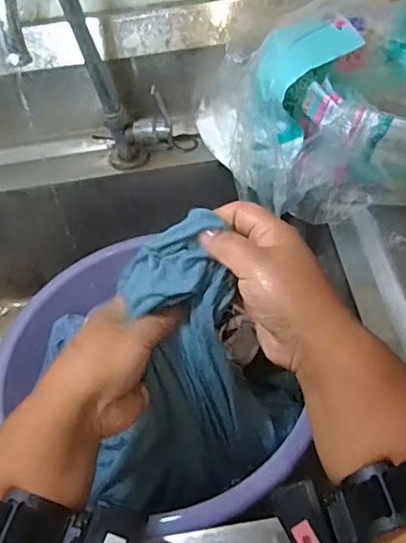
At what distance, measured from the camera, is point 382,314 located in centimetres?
47.5

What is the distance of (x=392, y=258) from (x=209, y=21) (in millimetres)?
339

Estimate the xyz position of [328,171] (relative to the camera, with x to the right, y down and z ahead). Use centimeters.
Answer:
(12.1, -9.5, 52.3)

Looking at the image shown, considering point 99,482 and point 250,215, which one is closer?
point 250,215

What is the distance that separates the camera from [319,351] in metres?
0.334

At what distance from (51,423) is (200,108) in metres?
0.429

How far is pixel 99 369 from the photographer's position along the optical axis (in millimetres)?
365

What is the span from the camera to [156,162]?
661 mm

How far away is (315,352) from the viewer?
1.100 feet

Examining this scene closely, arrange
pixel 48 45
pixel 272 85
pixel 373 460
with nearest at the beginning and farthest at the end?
pixel 373 460, pixel 272 85, pixel 48 45

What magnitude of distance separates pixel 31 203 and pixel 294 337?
0.455 m

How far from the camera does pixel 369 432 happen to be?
1.030 ft

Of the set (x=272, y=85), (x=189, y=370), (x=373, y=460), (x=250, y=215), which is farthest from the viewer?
(x=272, y=85)

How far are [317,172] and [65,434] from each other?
32.6 cm

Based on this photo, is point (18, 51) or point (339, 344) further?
point (18, 51)

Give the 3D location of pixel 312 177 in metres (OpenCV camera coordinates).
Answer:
(0.106, -0.090, 0.528)

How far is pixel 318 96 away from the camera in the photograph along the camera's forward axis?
0.494 meters

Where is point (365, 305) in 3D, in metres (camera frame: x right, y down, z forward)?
(0.147, 0.031, 0.490)

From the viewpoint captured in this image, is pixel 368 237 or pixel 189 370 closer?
pixel 189 370

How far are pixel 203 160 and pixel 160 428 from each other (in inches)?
12.79

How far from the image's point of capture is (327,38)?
488mm

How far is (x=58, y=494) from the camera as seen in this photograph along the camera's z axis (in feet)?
1.130

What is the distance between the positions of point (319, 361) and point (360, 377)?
2.6 centimetres
